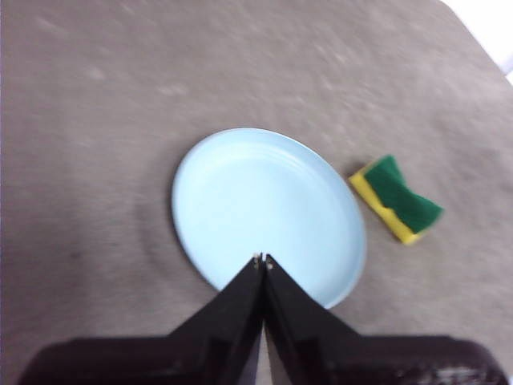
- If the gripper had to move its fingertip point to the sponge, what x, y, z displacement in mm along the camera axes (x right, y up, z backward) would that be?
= [172, 4, -304]
